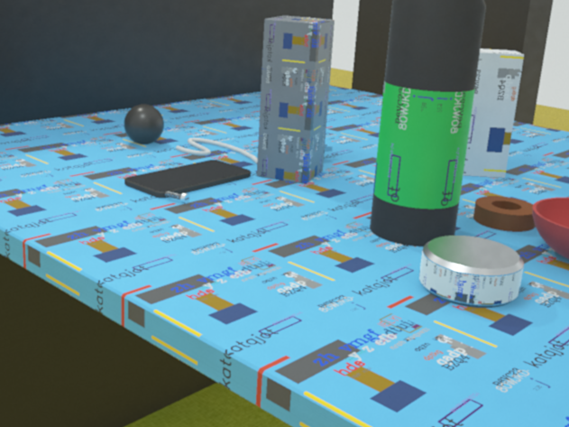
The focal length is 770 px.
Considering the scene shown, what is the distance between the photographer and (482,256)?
2.160ft

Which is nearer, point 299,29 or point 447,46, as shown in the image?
point 447,46

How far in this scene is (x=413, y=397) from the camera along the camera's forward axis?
507 millimetres

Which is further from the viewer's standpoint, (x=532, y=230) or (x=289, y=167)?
(x=289, y=167)

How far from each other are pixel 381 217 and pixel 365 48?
68.04 inches

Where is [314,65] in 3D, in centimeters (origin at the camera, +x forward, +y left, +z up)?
(90.7, -3.5, 17.4)

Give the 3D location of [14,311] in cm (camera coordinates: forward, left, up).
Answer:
(126.3, 44.5, -16.2)

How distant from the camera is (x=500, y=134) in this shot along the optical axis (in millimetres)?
1018

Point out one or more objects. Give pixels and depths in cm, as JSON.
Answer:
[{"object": "box", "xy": [294, 97], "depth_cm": 92.7}, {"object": "phone", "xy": [187, 178], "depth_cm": 91.9}, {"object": "can", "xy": [471, 271], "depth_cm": 63.3}]

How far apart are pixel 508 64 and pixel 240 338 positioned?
1.965 feet

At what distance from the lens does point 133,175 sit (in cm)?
94.5

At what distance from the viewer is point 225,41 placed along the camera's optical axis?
4.766 ft

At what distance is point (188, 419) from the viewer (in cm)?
156.0

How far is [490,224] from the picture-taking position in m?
0.838

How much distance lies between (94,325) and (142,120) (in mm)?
496

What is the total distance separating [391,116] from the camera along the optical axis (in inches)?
29.52

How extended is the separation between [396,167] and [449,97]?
8.4 centimetres
